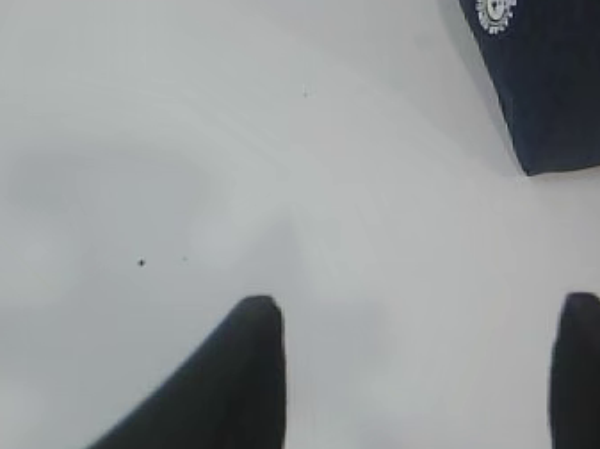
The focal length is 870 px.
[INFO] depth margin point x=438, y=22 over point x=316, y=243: 0.06 m
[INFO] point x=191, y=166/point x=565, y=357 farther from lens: Point x=191, y=166
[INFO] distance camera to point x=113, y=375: 0.35 m
